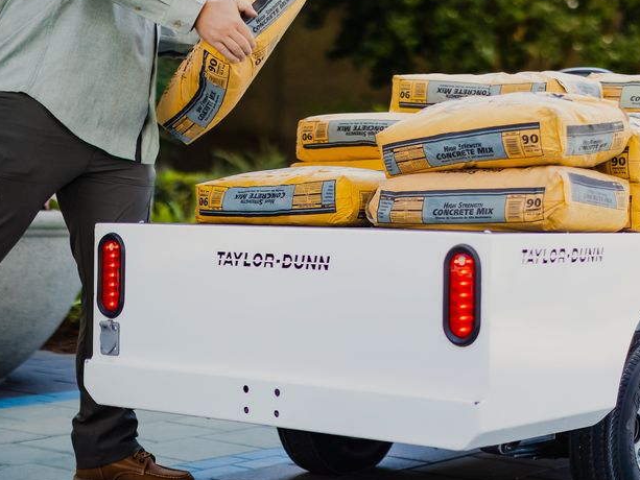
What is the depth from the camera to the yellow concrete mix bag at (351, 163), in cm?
440.6
